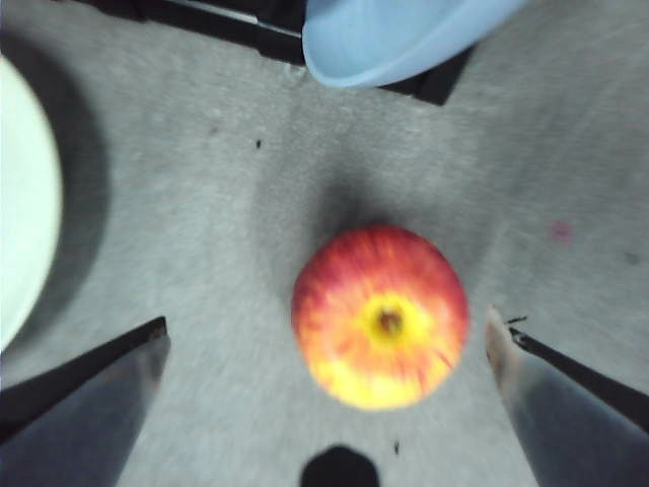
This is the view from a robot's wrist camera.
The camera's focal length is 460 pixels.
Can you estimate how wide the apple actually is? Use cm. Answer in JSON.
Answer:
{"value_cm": 6.5}
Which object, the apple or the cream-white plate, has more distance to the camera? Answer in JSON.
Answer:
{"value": "cream-white plate"}
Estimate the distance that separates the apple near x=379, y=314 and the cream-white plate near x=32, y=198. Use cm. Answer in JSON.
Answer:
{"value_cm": 18.0}
